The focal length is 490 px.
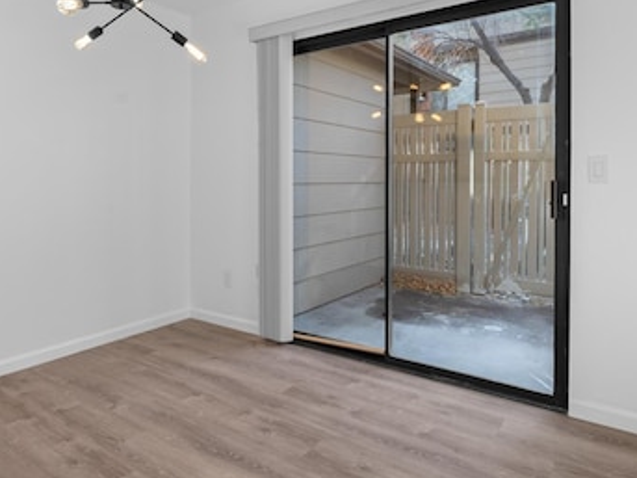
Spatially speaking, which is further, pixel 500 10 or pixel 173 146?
pixel 173 146

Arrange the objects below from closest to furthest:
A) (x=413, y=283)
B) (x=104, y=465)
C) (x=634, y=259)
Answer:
(x=104, y=465)
(x=634, y=259)
(x=413, y=283)

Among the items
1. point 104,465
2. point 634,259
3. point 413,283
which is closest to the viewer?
point 104,465

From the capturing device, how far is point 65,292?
10.8ft

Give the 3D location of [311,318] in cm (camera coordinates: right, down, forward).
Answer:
(-8, 60, 395)

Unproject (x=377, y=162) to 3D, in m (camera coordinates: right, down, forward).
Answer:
(0.40, -0.54, 3.46)

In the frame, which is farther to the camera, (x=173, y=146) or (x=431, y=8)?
(x=173, y=146)

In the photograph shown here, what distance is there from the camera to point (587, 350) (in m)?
2.74

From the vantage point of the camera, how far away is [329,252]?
13.1 ft

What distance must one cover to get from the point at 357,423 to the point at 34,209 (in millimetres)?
2351

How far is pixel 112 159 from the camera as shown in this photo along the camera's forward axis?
3493 millimetres

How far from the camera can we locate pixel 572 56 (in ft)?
8.55

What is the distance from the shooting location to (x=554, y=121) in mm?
2743

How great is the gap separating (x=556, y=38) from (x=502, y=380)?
6.24 feet

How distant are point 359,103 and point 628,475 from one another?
2500 mm

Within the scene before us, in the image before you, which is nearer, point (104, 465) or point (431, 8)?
point (104, 465)

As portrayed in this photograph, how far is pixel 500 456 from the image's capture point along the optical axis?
2380mm

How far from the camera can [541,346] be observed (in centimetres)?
299

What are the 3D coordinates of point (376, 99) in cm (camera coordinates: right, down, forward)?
(39, -98, 340)

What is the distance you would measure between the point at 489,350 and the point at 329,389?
0.99 m

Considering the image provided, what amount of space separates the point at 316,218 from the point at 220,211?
0.82 m

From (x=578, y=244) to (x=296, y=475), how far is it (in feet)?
5.84

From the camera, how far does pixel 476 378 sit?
310 centimetres
